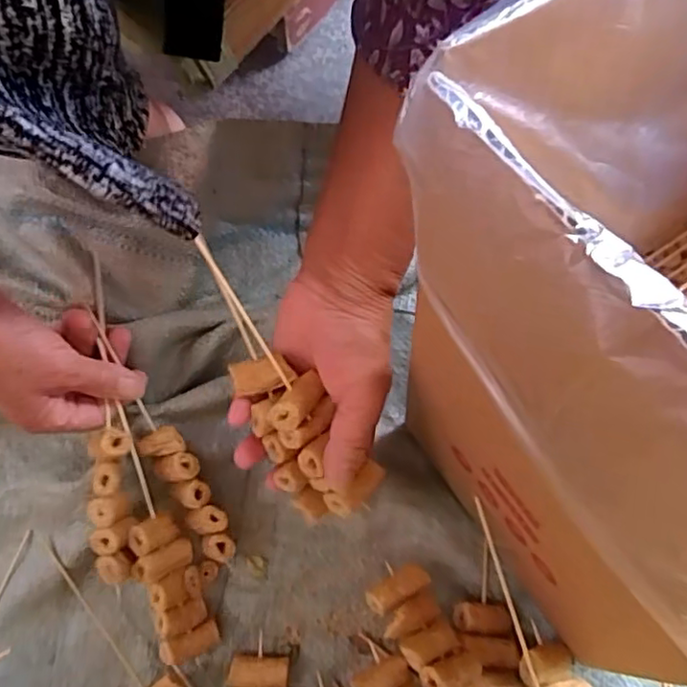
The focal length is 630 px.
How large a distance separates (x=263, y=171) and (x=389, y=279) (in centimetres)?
17.4

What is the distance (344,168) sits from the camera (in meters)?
0.335

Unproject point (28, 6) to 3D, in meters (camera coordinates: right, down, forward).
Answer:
(-0.114, -0.122, 0.222)

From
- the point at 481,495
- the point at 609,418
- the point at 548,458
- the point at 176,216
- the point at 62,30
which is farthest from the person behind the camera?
the point at 481,495

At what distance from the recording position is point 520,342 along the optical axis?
0.191 m

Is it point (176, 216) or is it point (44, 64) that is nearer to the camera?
point (44, 64)

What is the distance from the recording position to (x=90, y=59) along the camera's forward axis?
10.99 inches

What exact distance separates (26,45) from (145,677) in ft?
1.270

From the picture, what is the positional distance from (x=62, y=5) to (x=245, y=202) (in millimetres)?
239

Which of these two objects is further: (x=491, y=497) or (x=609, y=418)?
(x=491, y=497)

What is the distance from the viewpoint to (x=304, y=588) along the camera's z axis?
0.436 m

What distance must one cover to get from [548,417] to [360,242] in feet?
0.535

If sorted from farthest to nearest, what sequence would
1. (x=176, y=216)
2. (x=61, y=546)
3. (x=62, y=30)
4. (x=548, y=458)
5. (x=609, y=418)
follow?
(x=61, y=546), (x=176, y=216), (x=62, y=30), (x=548, y=458), (x=609, y=418)

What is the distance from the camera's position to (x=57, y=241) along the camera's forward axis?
44.5 centimetres

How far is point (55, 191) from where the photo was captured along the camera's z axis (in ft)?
1.415

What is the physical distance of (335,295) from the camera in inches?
13.67

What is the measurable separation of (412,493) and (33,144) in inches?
12.72

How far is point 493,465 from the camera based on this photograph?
12.60 inches

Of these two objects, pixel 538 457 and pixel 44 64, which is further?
pixel 44 64

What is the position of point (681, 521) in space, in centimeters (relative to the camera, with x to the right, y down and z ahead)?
(7.8, 4.1, 15.0)

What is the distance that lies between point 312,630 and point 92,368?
0.233m

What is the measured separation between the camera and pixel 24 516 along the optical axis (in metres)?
0.434

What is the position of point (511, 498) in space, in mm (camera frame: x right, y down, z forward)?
(85, 79, 325)
